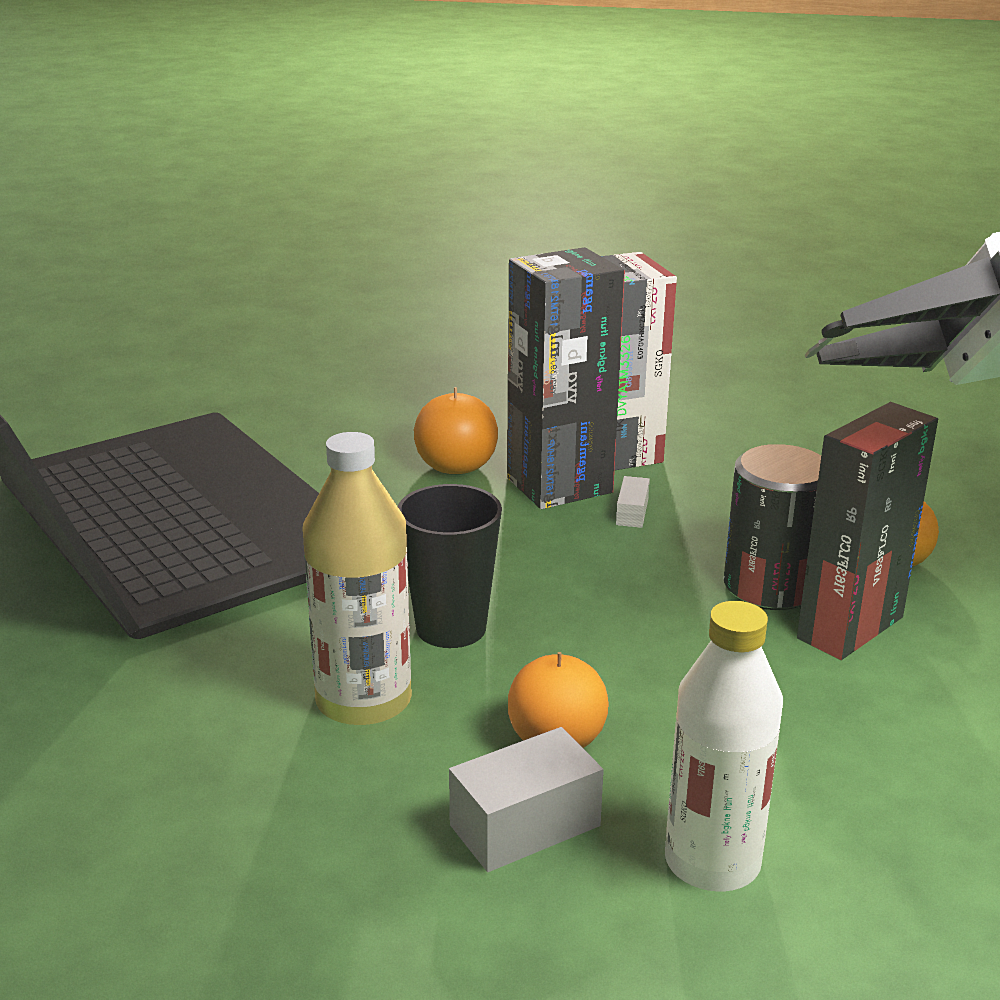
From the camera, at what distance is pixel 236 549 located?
1079mm

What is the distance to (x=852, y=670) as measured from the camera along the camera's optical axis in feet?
3.148

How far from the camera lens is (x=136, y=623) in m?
0.979

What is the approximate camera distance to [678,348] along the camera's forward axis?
1499 mm

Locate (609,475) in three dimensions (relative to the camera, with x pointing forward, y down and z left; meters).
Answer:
(1.184, -0.022, -0.097)

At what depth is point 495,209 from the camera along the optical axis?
1.978 metres

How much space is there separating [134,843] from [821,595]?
49.9cm

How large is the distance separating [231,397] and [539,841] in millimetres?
724

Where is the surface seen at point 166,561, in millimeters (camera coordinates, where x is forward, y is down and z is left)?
(1062, 49, 265)

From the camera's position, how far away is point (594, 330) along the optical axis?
1.109 meters

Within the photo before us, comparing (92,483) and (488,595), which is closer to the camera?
(488,595)

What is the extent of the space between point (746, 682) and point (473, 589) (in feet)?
0.951

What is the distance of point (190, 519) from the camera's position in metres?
1.122

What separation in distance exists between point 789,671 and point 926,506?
206 millimetres

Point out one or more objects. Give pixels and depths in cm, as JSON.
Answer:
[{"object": "bottle", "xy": [357, 590], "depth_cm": 85.0}, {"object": "block", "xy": [632, 501], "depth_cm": 113.7}]

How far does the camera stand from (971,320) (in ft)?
2.525

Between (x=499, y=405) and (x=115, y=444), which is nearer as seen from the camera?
(x=115, y=444)

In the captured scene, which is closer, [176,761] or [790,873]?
[790,873]
